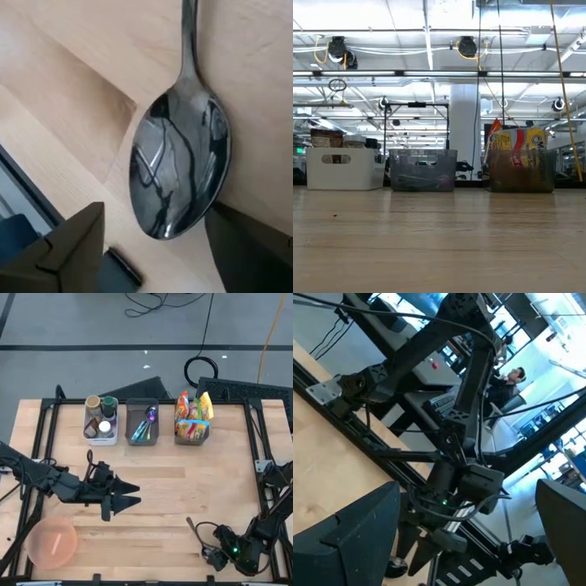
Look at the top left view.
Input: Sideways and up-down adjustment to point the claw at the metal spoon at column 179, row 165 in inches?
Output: 0.3 inches right, 0.8 inches up.
